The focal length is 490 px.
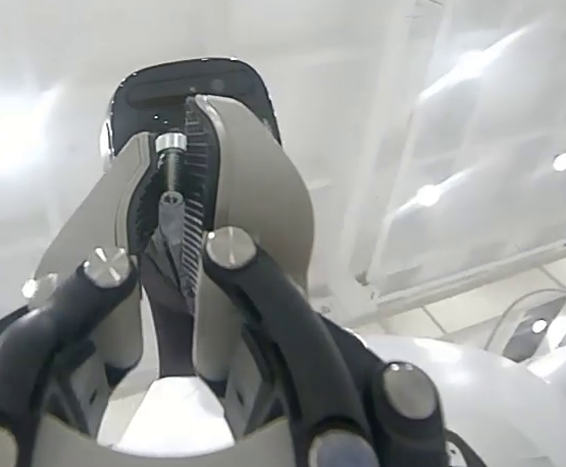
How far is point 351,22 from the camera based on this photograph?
137.39 inches

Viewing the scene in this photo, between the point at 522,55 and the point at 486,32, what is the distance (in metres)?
0.480

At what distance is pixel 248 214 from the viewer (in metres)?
0.106

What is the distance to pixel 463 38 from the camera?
3991 mm

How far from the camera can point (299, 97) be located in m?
3.686

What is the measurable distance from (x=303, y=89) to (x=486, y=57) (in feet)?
5.125

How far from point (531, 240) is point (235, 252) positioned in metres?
6.353

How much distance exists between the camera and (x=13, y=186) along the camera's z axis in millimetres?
3164

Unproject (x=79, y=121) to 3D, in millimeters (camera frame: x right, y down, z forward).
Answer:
(-1327, -741, 3098)

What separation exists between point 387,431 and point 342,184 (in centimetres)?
428.0

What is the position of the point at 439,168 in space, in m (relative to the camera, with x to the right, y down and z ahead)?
(1.389, -0.607, 4.779)

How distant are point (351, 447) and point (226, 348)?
34 mm

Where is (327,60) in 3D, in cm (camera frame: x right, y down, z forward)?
(37.3, -125.1, 358.0)

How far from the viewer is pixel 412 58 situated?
3.904 m

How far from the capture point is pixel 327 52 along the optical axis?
3533mm

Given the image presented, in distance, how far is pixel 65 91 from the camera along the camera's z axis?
115.79 inches

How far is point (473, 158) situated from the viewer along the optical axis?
4.884m

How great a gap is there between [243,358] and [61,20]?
3174 mm
